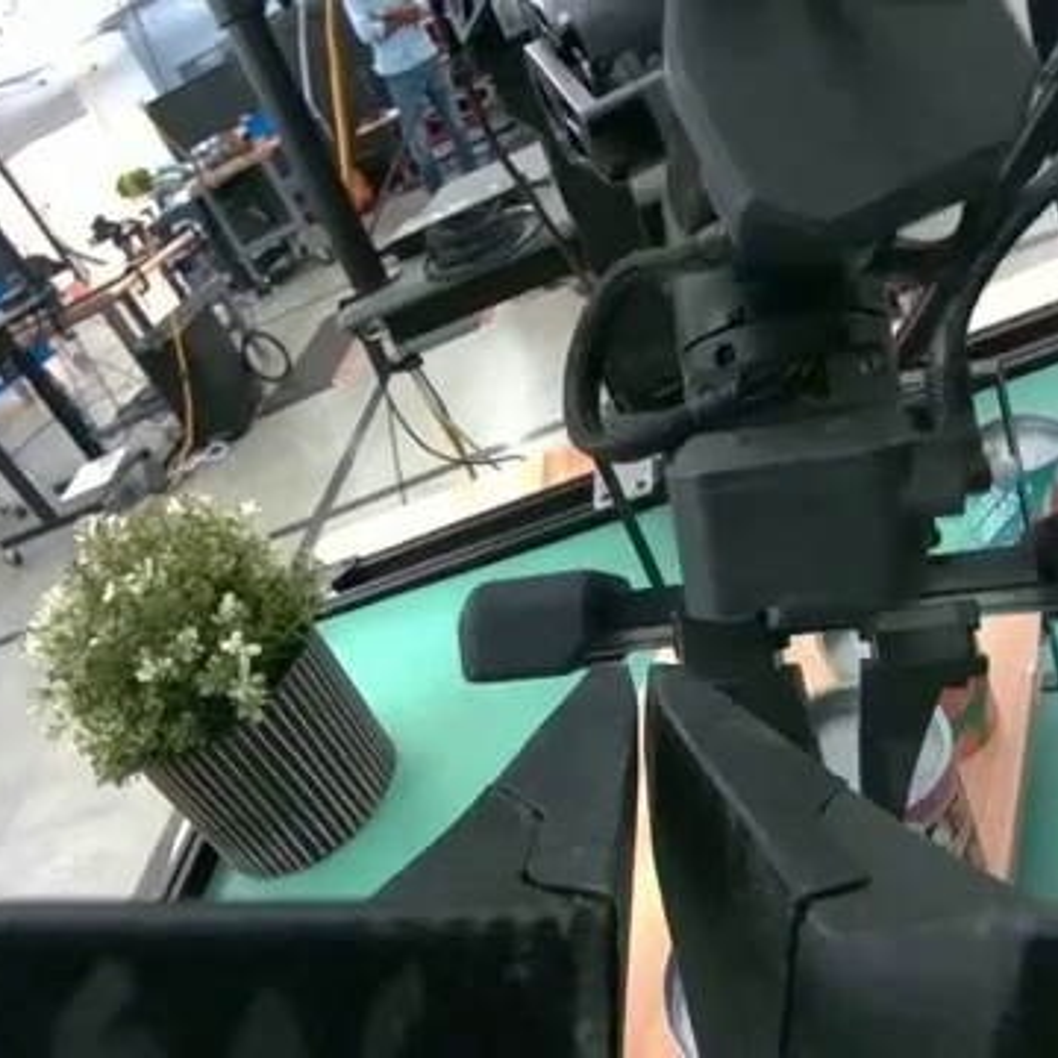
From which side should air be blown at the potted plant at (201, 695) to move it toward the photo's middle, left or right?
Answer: left
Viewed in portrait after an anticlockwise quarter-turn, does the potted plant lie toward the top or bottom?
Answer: bottom
